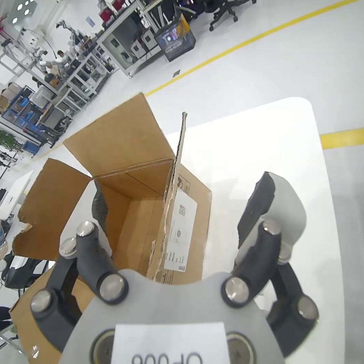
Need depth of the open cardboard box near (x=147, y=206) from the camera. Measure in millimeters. 507 mm.
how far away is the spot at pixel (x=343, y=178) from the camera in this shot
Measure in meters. 0.753 m.
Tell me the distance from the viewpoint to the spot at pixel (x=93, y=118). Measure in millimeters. 3519 mm.
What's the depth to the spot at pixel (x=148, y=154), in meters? 0.325 m.
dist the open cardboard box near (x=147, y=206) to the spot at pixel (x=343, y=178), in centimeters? 91.4 cm.
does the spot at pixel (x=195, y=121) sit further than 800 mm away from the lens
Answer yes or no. Yes.
